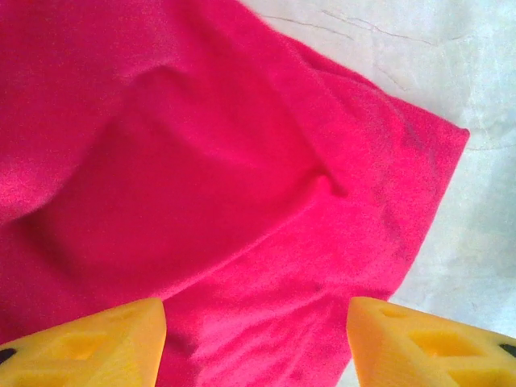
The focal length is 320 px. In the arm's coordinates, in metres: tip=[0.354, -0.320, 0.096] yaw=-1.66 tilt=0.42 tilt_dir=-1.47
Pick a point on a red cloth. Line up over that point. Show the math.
Red cloth: at (194, 161)
Spot straight below the gripper: (200, 224)
Gap right in the image: about 0.000 m
Gap up in the image: about 0.029 m
Image right, in the arm's axes = (cos(yaw), sin(yaw)) = (cos(-1.66), sin(-1.66)) = (-0.089, -0.996)
Image up, in the arm's axes = (-sin(yaw), cos(yaw)) = (0.996, -0.089)
Move = gap right * image right + gap up * image up = 0.000 * (-0.089, -0.996) + 0.029 * (0.996, -0.089) = (0.029, -0.003) m
New position = tip + move = (0.354, -0.320) + (0.029, -0.003) = (0.383, -0.323) m
Length of the move = sqrt(0.029^2 + (-0.003)^2) = 0.029 m
Lined up before moving (within 0.02 m)? 0.029 >= 0.02, so no
